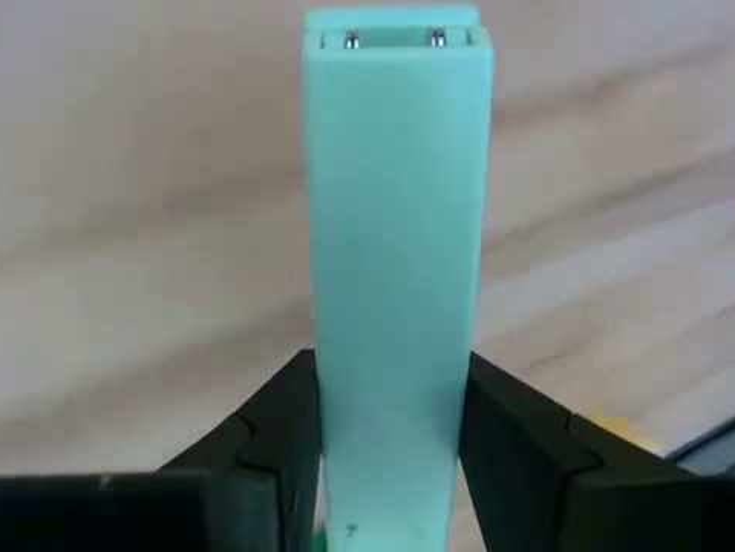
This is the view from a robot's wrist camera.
pixel of the mint-green stapler: (395,230)
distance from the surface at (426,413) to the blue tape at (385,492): Not in the image.
